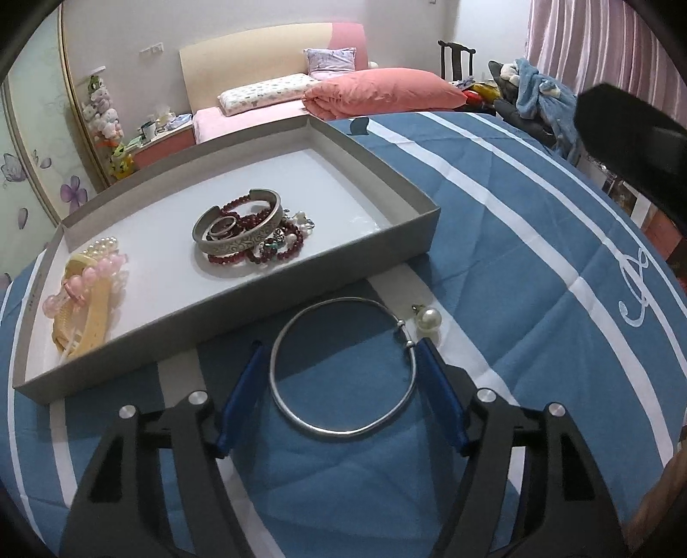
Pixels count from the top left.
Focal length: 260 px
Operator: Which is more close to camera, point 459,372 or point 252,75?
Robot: point 459,372
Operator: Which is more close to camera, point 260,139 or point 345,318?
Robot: point 345,318
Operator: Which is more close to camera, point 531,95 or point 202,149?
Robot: point 202,149
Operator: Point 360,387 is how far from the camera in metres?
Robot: 0.112 m
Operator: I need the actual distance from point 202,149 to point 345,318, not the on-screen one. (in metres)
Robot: 0.231 m
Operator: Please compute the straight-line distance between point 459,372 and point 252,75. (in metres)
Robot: 2.156 m
